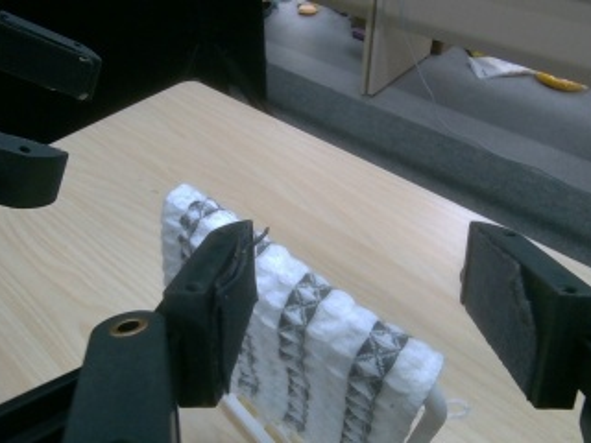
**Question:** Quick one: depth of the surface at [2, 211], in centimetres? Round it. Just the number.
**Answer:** 47

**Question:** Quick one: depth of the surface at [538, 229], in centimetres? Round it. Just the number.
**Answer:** 127

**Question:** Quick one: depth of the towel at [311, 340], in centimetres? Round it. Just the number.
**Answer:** 15

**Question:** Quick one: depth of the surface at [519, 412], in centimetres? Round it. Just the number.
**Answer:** 30

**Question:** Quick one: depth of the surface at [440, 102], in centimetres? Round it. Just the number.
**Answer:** 181

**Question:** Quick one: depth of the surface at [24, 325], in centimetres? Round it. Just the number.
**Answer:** 37

